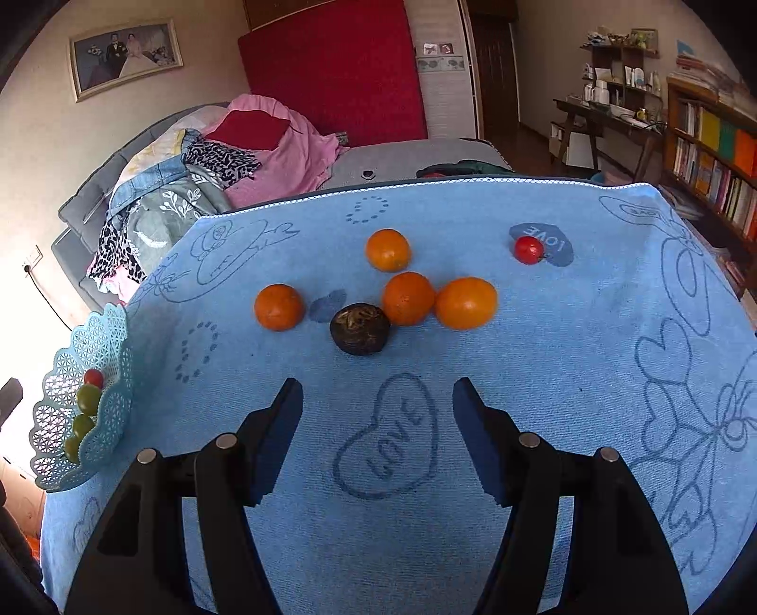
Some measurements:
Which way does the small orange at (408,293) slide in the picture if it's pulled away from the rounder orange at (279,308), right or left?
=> Right.
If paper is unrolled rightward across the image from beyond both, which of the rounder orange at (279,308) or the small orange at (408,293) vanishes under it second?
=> The small orange.
